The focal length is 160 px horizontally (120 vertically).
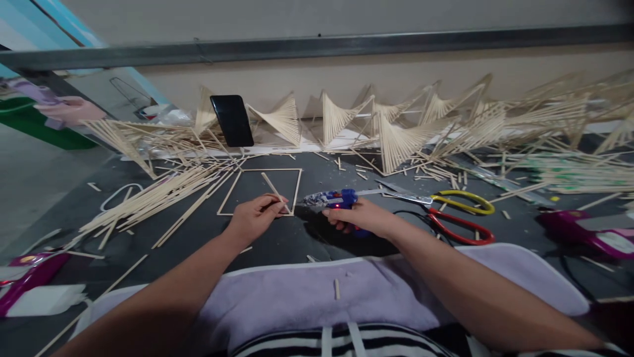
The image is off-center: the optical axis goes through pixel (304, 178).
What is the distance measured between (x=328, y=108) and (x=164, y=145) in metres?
0.516

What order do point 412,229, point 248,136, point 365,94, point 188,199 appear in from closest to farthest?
point 412,229
point 188,199
point 248,136
point 365,94

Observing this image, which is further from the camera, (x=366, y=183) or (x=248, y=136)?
(x=248, y=136)

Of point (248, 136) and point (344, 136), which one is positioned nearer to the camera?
point (248, 136)

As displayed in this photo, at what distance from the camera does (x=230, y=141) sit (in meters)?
0.437

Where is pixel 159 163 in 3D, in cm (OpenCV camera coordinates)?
(-42.8, -5.9, 46.3)

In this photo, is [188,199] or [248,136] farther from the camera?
[248,136]

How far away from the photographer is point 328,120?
442mm

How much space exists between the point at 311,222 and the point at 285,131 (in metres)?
0.333

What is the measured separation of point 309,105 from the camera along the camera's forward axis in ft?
1.717

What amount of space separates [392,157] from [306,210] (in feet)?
0.859

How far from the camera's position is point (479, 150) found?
0.464 metres

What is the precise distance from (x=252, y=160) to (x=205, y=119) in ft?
0.665

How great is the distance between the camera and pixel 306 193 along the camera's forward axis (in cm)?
36.9

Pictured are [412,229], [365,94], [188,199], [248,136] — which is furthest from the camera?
[365,94]

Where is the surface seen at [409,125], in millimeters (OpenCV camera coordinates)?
(369, -249, 551)

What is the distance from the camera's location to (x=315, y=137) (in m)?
0.524

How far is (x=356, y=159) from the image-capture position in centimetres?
44.2

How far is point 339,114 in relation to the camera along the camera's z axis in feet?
1.448

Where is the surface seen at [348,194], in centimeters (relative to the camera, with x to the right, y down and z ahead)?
(6.9, 3.3, 24.5)

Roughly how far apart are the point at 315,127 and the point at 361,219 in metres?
0.445

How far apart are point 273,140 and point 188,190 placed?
304 mm

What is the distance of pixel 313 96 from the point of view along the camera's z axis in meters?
0.490
